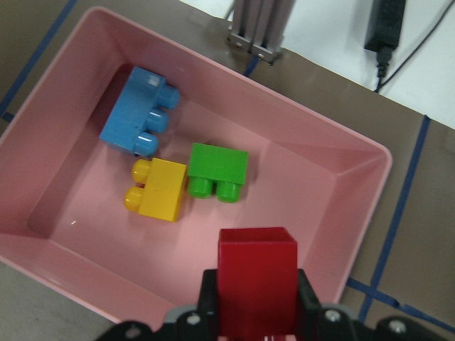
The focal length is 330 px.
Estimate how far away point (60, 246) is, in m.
0.37
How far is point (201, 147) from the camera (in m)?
0.37
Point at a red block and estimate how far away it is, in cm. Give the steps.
Pixel: (257, 273)
Edges: (217, 283), (296, 283)
Size in the image = 296 - 217 = 79 px
True size ~ 3.2 cm
Depth = focal length * true size / size in the image = 330 * 3.2 / 79 = 13.4 cm
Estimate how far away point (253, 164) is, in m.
0.40
